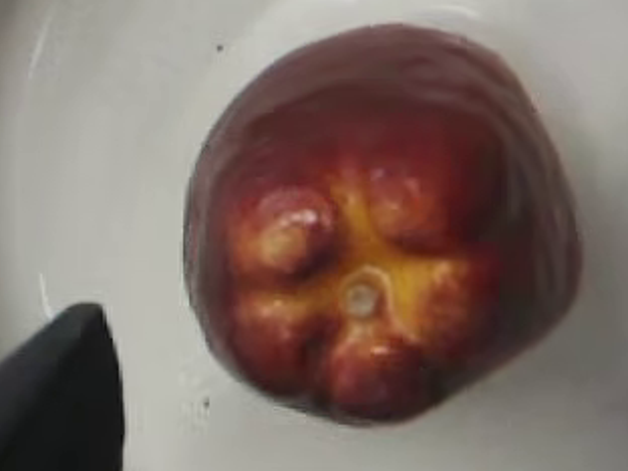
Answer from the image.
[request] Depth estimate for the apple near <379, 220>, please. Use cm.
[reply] Somewhere near 14.7 centimetres.
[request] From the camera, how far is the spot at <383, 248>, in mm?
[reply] I'd estimate 150 millimetres.
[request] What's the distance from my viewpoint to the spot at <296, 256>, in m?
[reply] 0.149 metres, roughly.
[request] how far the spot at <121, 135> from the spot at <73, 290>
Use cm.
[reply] 4.3 centimetres or so.
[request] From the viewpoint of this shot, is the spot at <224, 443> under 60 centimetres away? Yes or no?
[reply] yes
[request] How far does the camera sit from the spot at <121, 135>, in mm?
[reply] 241 millimetres or so.
